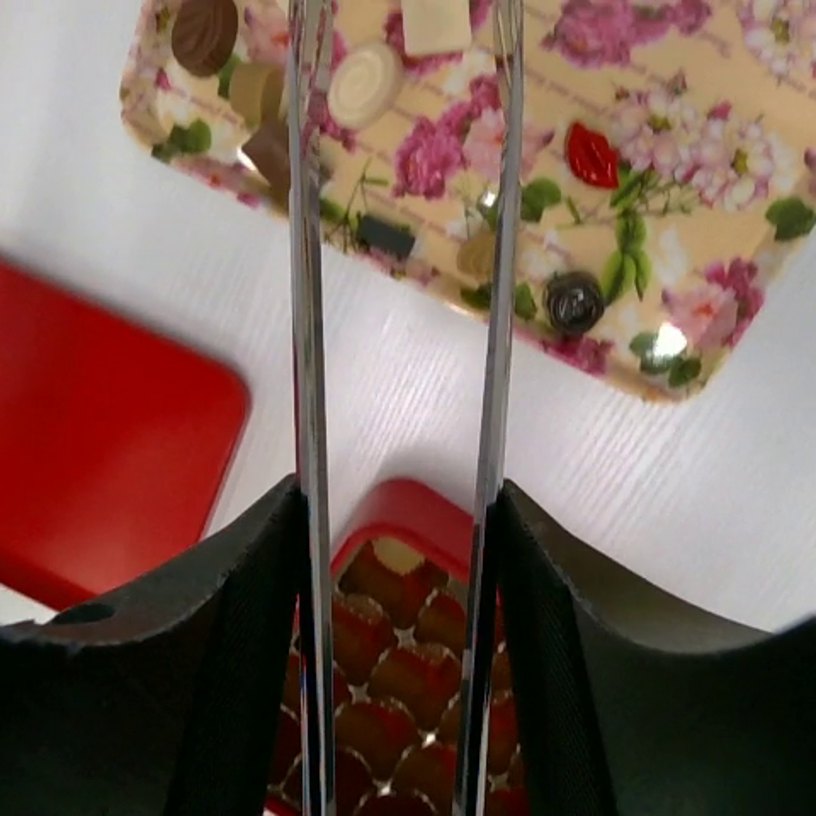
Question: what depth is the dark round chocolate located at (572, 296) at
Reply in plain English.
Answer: It's 29.3 centimetres away.

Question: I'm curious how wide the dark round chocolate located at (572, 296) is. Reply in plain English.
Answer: That'd be about 2.4 centimetres.

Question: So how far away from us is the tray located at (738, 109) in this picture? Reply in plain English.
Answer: I'd say 27.3 centimetres.

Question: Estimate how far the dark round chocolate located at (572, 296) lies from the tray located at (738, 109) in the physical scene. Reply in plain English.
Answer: Straight line: 10.1 centimetres.

